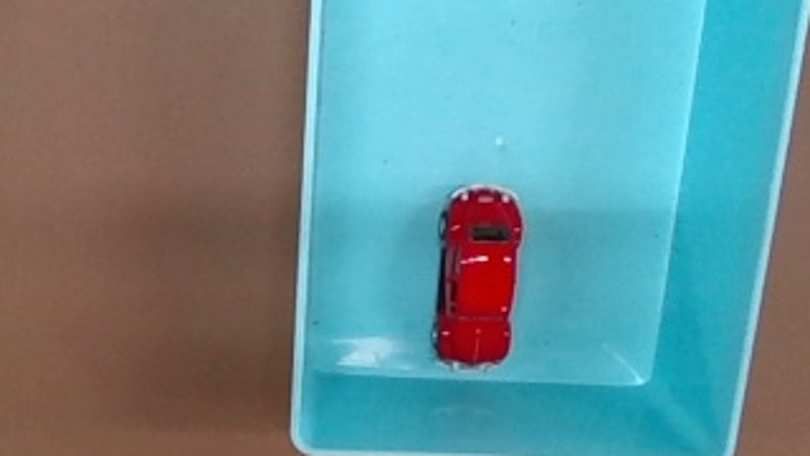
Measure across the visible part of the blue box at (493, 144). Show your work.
True size ≈ 25.7 cm
Opposite edges: (307, 135), (783, 158)
Size in pixels = sqrt((783 - 307)^2 + (158 - 135)^2) = 477 px
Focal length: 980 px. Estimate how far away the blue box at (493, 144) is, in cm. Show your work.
Distance = focal length * true size / size in pixels = 980 * 25.7 / 477 = 52.8 cm
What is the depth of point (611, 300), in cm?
61.0
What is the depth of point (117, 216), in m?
0.602
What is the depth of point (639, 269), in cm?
60.4
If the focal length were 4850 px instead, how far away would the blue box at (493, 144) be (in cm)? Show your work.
Distance = focal length * true size / size in pixels = 4850 * 25.7 / 477 = 261.3 cm
